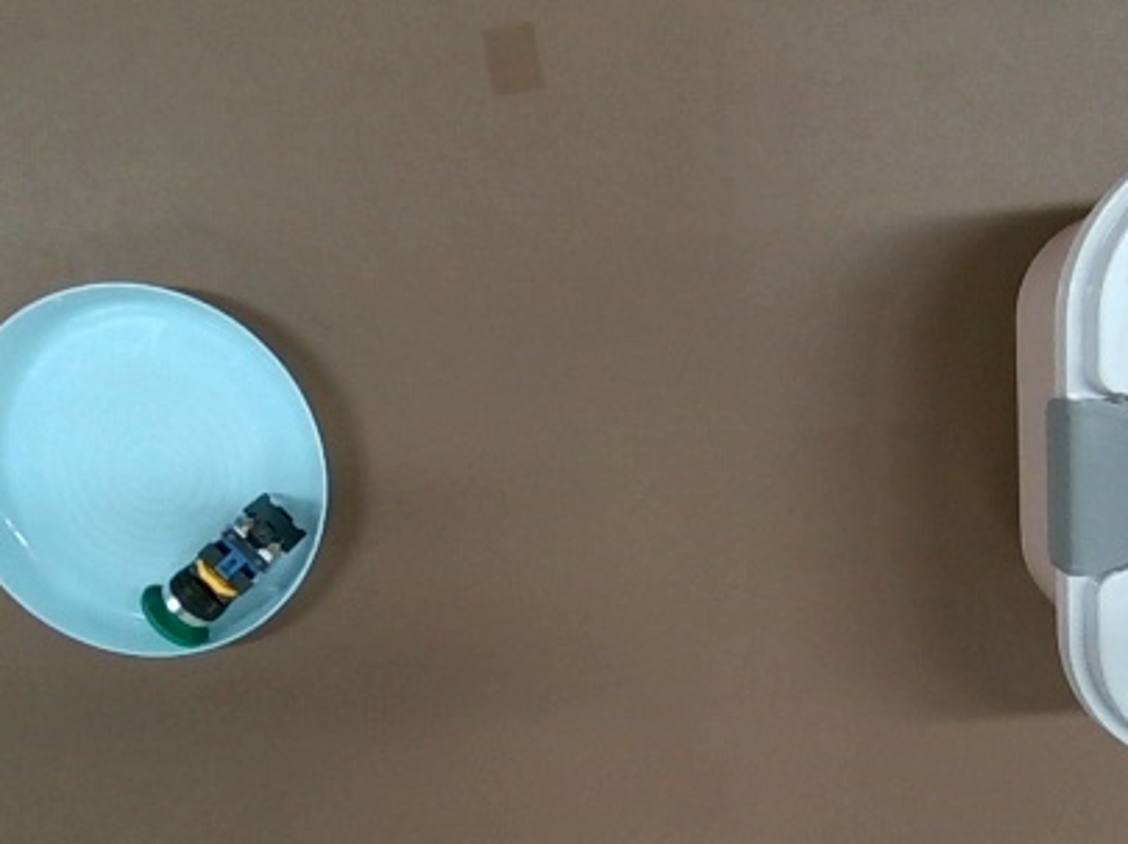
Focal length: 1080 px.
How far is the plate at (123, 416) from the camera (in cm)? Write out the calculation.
Real span ≈ 18.5 cm
Edges: (137, 285), (137, 655)
Apparent span = 655 - 285 = 370 px
Distance = focal length * real span / apparent span = 1080 * 18.5 / 370 = 54.0 cm
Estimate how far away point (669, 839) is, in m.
0.59
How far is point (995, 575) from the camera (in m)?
0.55
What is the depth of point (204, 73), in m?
0.50
